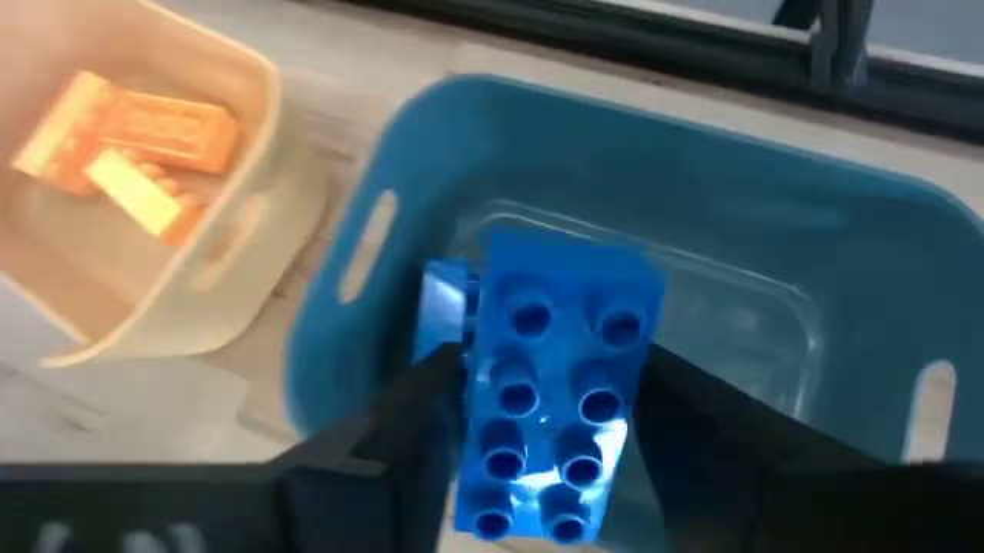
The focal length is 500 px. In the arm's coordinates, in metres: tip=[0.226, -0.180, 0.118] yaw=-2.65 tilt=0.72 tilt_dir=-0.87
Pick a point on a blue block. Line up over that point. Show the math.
Blue block: pixel (549, 383)
Where the gripper would land: (546, 362)
Offset right in the picture ≈ 0.002 m
Offset up in the picture ≈ -0.007 m
Picture right, in the arm's axes = (cos(yaw), sin(yaw)) = (cos(-2.65), sin(-2.65)) = (-0.882, -0.472)
Picture up, in the arm's axes = (-sin(yaw), cos(yaw)) = (0.472, -0.882)
Move = offset right × picture right + offset up × picture up = 0.002 × (-0.882, -0.472) + (-0.007) × (0.472, -0.882) = (-0.005, 0.005) m
Target = tip + move = (0.226, -0.180) + (-0.005, 0.005) = (0.221, -0.175) m
Length of the move = √((-0.005)² + 0.005²) = 0.007 m
Already lined up (within 0.02 m)? 0.007 < 0.02, so yes
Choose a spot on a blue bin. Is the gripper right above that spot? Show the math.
Blue bin: pixel (675, 146)
Where the gripper would land: (546, 362)
Offset right in the picture ≈ 0.045 m
Offset up in the picture ≈ 0.089 m
Picture right, in the arm's axes = (cos(yaw), sin(yaw)) = (cos(-2.65), sin(-2.65)) = (-0.882, -0.472)
Picture up, in the arm's axes = (-sin(yaw), cos(yaw)) = (0.472, -0.882)
Move = offset right × picture right + offset up × picture up = 0.045 × (-0.882, -0.472) + 0.089 × (0.472, -0.882) = (0.002, -0.100) m
Target = tip + move = (0.226, -0.180) + (0.002, -0.100) = (0.228, -0.280) m
Length of the move = √(0.002² + (-0.100)²) = 0.100 m
Lined up (within 0.02 m)? 0.100 ≥ 0.02, so no
